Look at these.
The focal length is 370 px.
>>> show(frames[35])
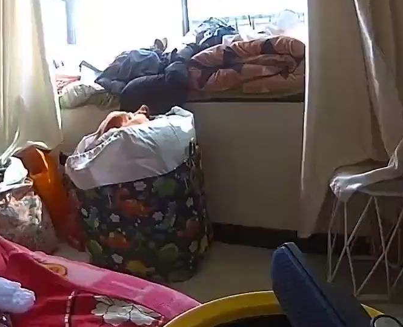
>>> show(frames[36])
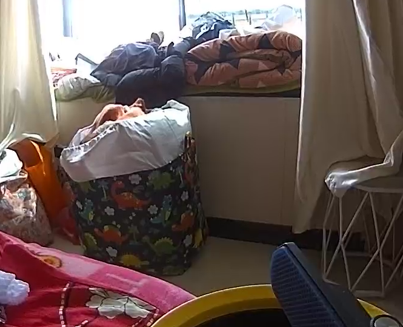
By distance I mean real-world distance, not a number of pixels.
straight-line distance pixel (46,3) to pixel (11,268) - 250 cm
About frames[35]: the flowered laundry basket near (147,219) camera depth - 130 cm
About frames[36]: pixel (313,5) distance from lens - 120 cm
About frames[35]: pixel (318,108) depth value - 129 cm
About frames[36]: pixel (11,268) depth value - 41 cm
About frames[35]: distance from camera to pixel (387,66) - 109 cm
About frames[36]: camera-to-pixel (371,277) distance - 127 cm
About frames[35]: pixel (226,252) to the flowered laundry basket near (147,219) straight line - 48 cm
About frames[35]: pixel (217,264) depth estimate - 153 cm
